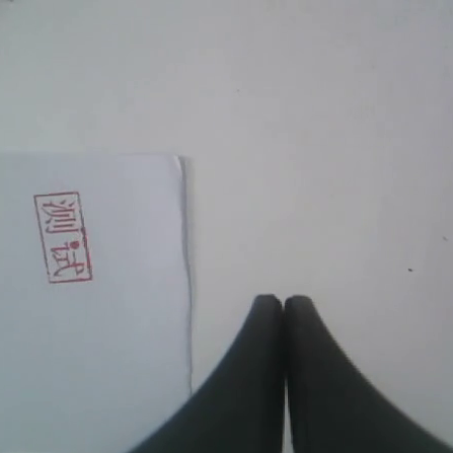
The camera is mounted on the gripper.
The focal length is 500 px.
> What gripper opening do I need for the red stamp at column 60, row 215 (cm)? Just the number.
2.0
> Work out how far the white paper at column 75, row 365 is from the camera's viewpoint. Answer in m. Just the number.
0.236
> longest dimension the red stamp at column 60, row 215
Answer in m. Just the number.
0.041
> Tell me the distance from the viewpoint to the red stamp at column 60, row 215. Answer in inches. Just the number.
9.0
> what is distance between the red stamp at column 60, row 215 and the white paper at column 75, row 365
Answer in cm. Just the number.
7.1
